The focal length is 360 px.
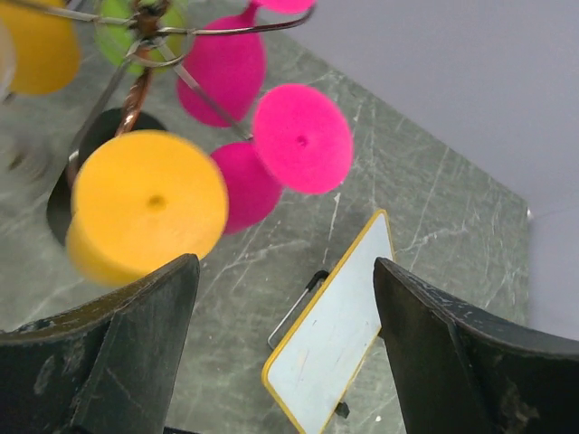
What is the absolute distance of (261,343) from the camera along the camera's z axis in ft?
1.726

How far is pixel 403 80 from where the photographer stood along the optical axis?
73.3cm

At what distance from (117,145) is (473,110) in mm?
776

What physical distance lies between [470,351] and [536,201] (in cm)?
110.1

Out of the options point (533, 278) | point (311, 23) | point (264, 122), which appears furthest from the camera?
point (533, 278)

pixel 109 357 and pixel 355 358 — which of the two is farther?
pixel 355 358

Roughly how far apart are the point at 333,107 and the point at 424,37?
1.664ft

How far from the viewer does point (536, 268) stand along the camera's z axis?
3.069 feet

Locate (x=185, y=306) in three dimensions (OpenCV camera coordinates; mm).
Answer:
(-39, 33, 134)

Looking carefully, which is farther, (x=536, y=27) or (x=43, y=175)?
(x=536, y=27)

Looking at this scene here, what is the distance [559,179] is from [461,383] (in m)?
1.013

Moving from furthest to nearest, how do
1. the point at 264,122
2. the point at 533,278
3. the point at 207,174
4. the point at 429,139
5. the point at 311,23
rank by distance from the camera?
the point at 533,278 > the point at 429,139 > the point at 311,23 > the point at 264,122 > the point at 207,174

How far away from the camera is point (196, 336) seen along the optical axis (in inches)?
19.13

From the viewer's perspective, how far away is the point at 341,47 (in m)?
0.702

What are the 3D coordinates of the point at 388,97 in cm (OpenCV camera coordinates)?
(22.2, -27.2, 78.5)

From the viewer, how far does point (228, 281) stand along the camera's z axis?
52.6cm

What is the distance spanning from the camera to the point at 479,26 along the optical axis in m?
0.585

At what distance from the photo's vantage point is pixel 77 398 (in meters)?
0.068

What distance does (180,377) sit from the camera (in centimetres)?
46.3

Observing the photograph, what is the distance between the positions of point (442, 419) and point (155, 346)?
0.081 m

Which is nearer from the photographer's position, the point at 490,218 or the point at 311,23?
the point at 311,23

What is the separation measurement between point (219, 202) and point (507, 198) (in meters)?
0.981

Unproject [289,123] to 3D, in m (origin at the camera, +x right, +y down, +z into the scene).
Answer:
(0.000, -0.061, 0.225)
